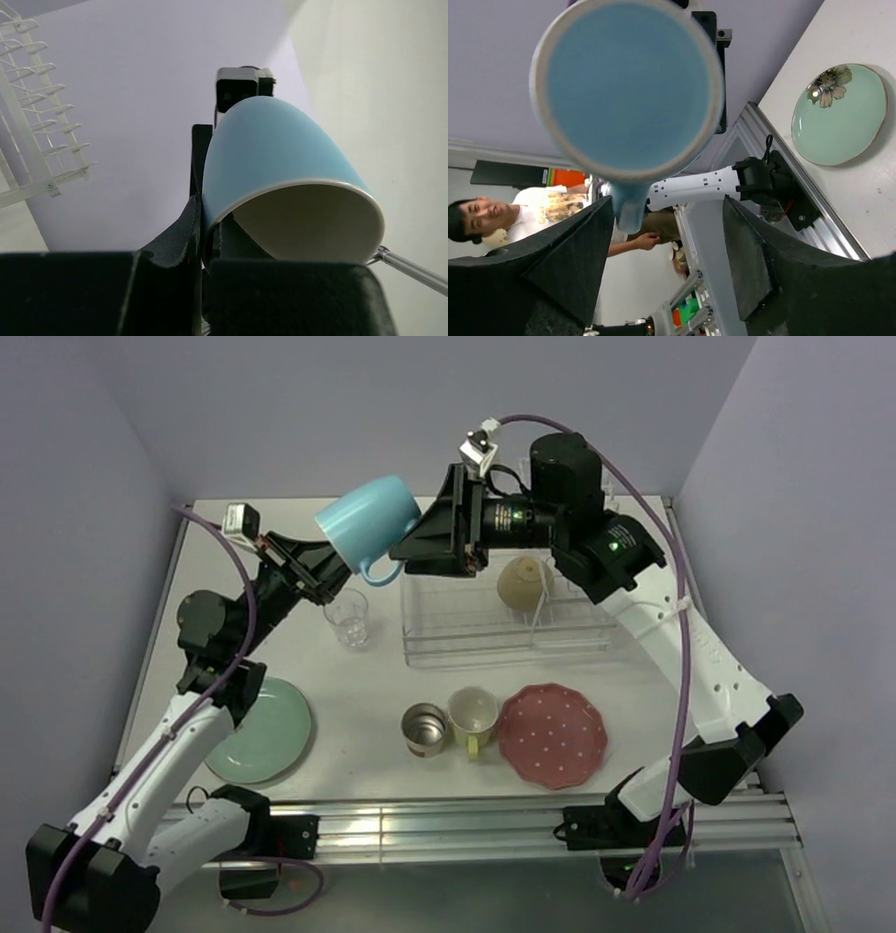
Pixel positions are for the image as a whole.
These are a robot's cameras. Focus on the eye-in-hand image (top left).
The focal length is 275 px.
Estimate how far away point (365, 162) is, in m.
1.00
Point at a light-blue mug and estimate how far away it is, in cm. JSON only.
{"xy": [280, 161], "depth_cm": 11.3}
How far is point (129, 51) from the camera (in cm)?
76.9
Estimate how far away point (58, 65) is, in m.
0.74
